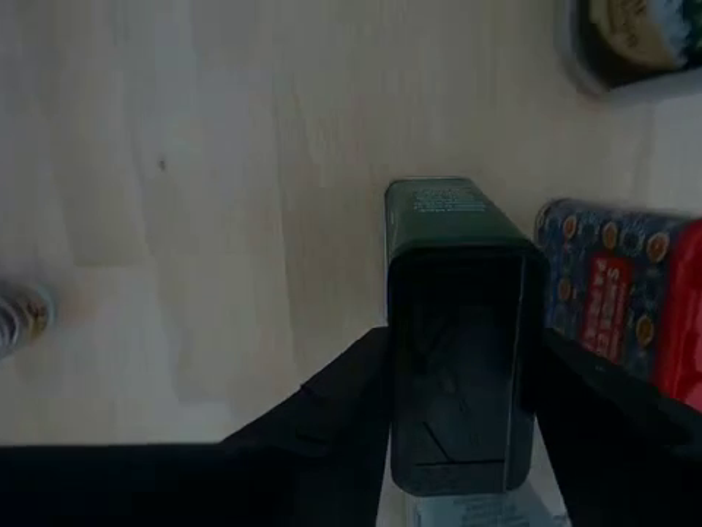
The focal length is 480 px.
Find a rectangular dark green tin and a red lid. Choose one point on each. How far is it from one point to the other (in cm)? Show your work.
Rectangular dark green tin: at (457, 314), depth ≈ 8.9 cm
Red lid: at (691, 314), depth ≈ 11.4 cm
Difference across the image ≈ 5.9 cm
Depth difference = 11.4 − 8.9 = 2.5 cm
Total distance = √(difference across the image² + depth difference²) = √(5.9² + 2.5²) = 6.4 cm
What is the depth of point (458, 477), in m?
0.098
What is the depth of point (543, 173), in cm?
18.5
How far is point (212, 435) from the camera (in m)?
0.326
